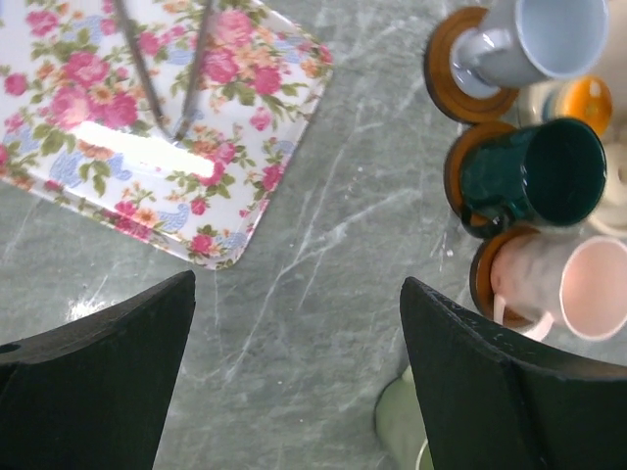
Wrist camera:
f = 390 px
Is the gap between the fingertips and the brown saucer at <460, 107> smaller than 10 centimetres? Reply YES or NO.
NO
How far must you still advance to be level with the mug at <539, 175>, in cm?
20.3 centimetres.
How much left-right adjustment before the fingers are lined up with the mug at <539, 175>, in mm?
Roughly 224 millimetres right for the mug at <539, 175>.
